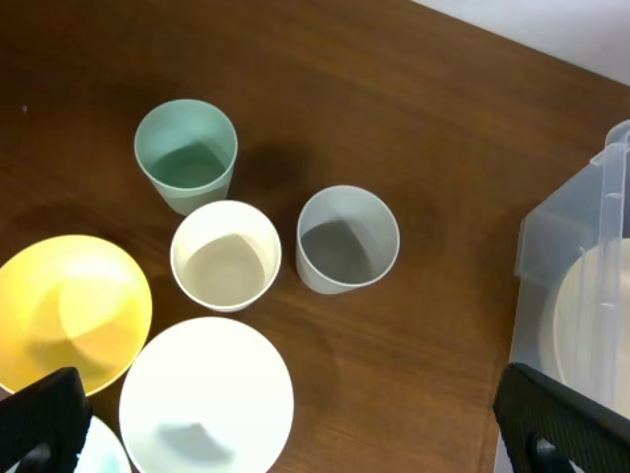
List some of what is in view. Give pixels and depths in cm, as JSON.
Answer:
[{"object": "green cup", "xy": [185, 154], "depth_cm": 38.4}, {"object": "white bowl", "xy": [207, 394], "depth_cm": 33.7}]

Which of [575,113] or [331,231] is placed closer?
[331,231]

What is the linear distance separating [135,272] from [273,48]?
0.958 feet

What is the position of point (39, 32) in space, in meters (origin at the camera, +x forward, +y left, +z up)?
(0.431, 0.287, 0.212)

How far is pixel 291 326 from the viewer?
0.37 m

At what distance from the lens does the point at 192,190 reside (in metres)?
0.30

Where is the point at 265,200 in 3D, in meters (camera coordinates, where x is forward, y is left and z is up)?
(0.407, 0.047, 0.034)

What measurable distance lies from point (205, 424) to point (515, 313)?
0.29 m

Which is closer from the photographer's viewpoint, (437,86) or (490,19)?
(437,86)

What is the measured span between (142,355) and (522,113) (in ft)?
1.52

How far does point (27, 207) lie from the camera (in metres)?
0.37

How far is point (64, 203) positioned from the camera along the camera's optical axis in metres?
0.37

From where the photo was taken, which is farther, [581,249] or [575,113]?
[575,113]

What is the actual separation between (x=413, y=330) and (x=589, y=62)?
40.7 centimetres

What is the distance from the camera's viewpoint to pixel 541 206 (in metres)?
0.41

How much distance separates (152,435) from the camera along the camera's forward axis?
311 mm

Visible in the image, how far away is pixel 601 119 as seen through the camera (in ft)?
1.67

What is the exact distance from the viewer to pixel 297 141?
1.426ft
